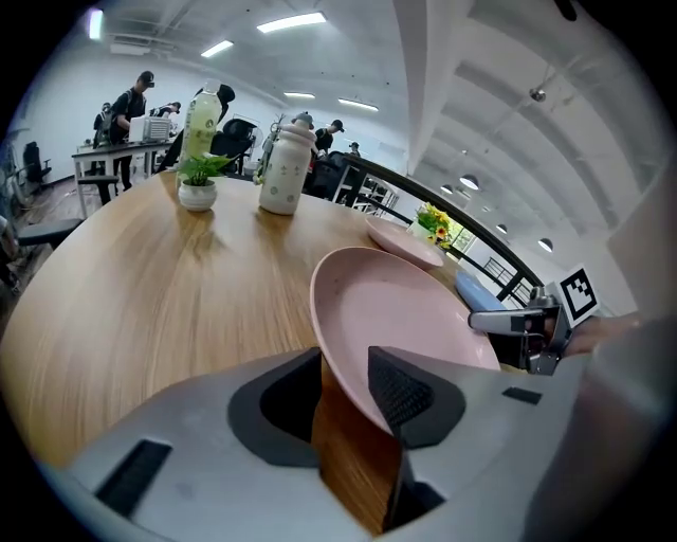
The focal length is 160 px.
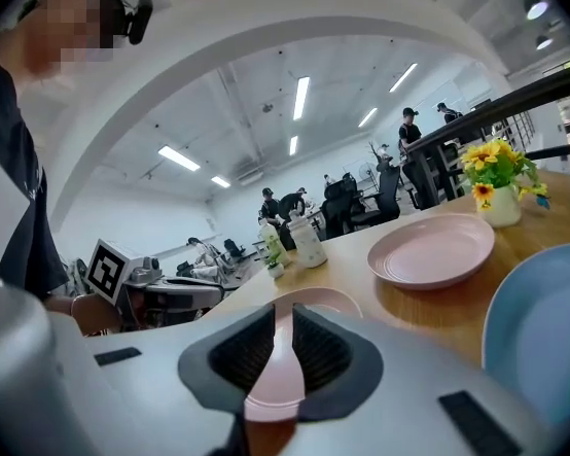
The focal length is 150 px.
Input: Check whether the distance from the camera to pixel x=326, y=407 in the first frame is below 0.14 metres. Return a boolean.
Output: True
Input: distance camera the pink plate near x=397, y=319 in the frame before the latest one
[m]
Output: Maybe 0.178 metres.
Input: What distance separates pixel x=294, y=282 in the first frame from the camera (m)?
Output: 0.170 metres from the camera.
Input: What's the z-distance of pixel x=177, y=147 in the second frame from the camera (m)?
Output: Close to 2.743 metres.
